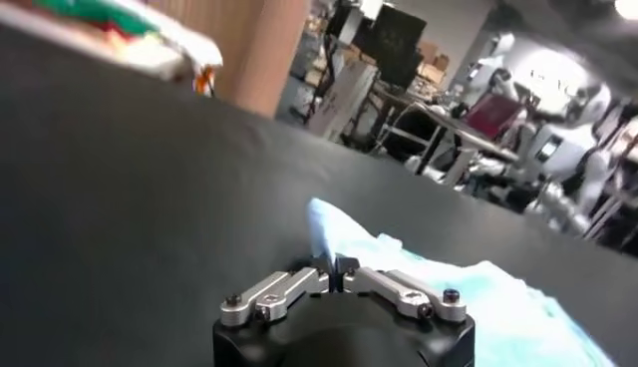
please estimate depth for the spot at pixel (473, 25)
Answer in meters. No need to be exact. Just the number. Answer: 5.94
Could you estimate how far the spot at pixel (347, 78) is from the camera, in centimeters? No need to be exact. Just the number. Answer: 265
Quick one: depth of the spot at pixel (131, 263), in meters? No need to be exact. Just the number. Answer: 0.21
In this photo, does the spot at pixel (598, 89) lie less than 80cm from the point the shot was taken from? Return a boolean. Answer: False
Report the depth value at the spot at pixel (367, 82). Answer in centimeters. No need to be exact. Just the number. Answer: 234
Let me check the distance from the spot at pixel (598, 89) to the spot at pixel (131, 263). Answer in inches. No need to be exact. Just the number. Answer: 86
